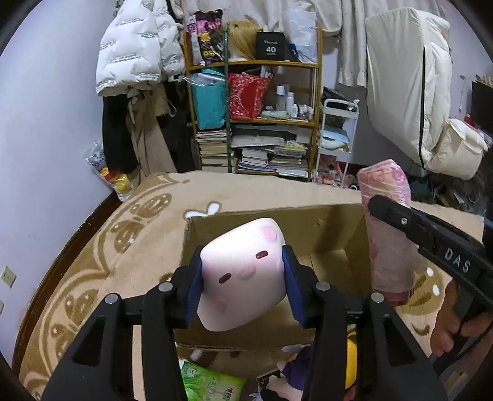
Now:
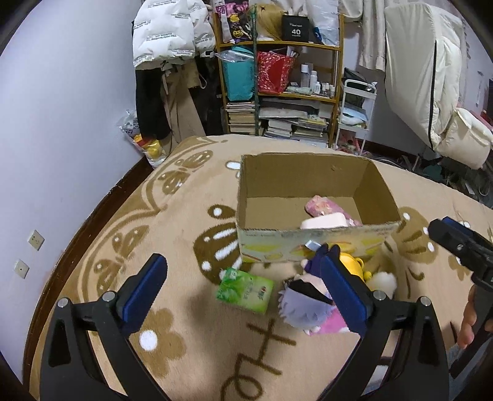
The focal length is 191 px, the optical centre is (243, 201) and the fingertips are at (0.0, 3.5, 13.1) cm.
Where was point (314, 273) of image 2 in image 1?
[294, 384]
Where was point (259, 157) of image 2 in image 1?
[213, 218]
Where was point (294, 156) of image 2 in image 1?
[263, 213]
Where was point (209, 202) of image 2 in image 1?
[161, 269]
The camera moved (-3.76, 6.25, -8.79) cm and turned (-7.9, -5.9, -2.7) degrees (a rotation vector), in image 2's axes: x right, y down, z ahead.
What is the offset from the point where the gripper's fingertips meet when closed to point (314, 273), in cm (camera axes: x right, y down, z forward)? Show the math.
Match in image 1: (294, 384)
Lens distortion: too large to triangulate
Estimated depth ≈ 21.2 cm
Right of the camera ≈ 8.7 cm
Down from the camera ≈ 8.9 cm
From the fingertips = (right, down, depth) − fingertips = (8.7, 8.9, 21.2) − (0.0, 3.5, 13.1) = (8.7, 5.4, 8.1) cm
Would closing now pinch that exact spot? no
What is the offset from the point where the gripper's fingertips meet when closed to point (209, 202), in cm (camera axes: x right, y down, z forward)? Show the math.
Match in image 1: (161, 269)
Lens distortion: too large to triangulate
Estimated depth ≈ 38.8 cm
Right of the camera = (x − centre x) × depth / focal length = (209 − 243) × 38.8 / 191 = -6.9 cm
Down from the camera = (y − centre y) × depth / focal length = (202 − 201) × 38.8 / 191 = 0.2 cm
From the fingertips = (right, down, depth) − fingertips = (-6.9, 0.2, 38.8) − (0.0, 3.5, 13.1) = (-6.9, -3.3, 25.7) cm
Would closing now pinch that exact spot? no
